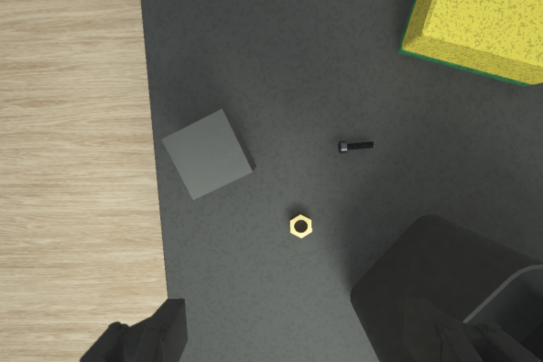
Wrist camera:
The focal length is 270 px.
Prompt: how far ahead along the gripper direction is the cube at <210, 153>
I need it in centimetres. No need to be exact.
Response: 5 cm along the approach axis.

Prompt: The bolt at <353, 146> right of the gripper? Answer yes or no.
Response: yes

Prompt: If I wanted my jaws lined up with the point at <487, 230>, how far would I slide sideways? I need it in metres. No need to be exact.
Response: 0.16 m to the right, approximately.

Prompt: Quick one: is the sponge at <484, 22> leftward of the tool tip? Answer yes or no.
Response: no

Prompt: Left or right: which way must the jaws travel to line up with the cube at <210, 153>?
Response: The answer is left.

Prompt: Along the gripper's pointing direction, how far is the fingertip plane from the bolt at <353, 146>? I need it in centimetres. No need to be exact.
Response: Around 9 cm to go.

